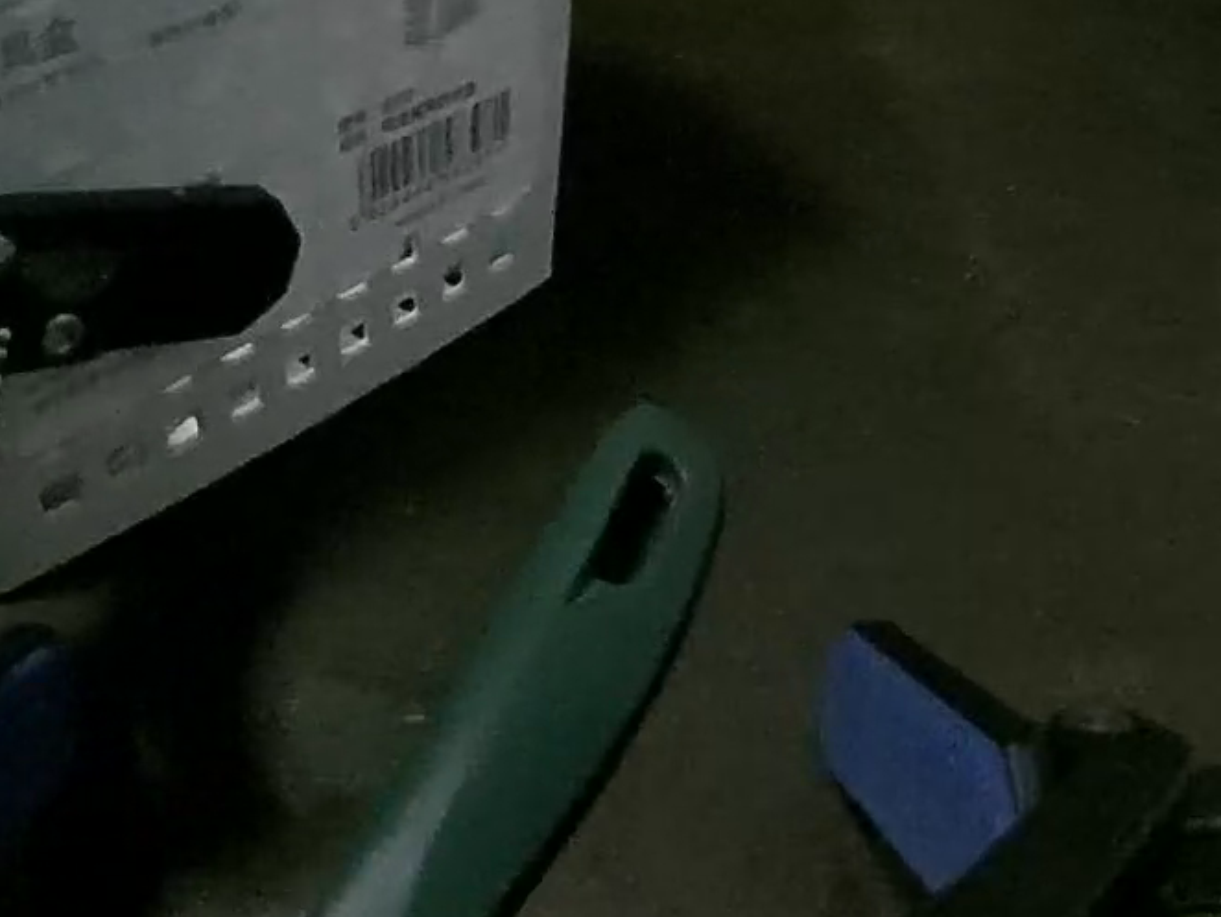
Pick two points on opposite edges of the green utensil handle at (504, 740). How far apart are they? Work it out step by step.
Real span ≈ 2.1 cm
Opposite edges: (444, 704), (594, 795)
Apparent span = √((594 − 444)² + (795 − 704)²) = 175 px
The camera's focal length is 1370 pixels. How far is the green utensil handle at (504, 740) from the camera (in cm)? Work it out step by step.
Depth = focal length × real span ÷ apparent span = 1370 × 2.1 ÷ 175 = 16.4 cm
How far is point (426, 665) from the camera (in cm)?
16.6
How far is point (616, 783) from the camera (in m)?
0.152
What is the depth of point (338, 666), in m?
0.166
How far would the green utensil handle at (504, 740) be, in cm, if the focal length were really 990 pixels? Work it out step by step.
Depth = focal length × real span ÷ apparent span = 990 × 2.1 ÷ 175 = 11.9 cm
